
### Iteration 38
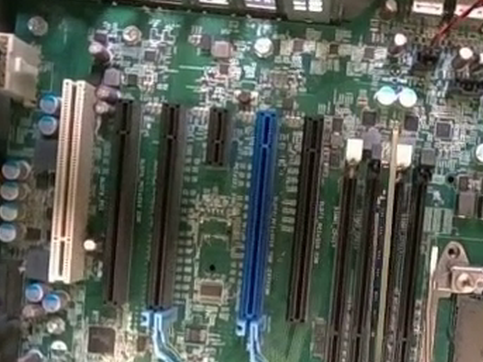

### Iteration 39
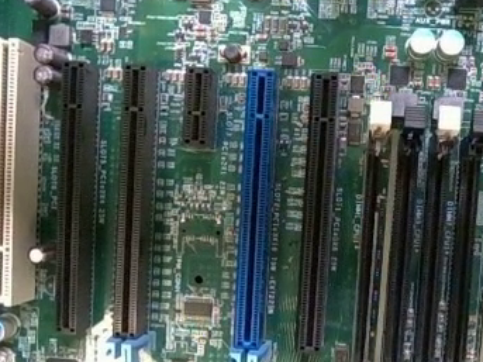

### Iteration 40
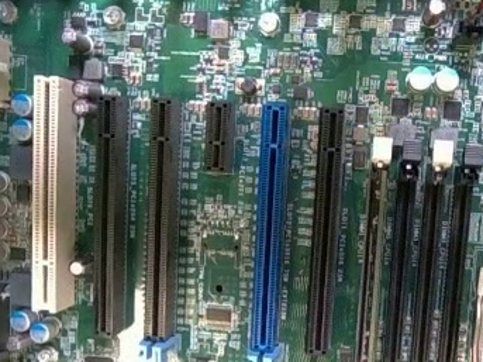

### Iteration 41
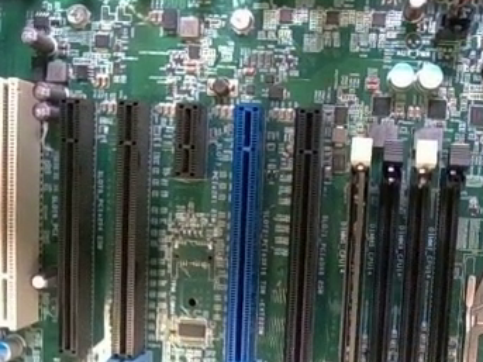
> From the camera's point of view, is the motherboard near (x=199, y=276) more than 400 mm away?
No.
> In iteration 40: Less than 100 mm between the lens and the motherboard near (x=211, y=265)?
No.
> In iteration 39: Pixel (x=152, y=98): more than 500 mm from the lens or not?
No.
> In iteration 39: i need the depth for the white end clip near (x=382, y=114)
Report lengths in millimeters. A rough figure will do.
165 mm.
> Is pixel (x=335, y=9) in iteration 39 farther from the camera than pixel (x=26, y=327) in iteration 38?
No.
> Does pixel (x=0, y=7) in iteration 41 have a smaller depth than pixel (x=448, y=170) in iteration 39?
No.
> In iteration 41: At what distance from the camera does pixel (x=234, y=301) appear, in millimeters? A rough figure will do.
188 mm.
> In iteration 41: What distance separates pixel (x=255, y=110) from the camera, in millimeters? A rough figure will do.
188 mm.
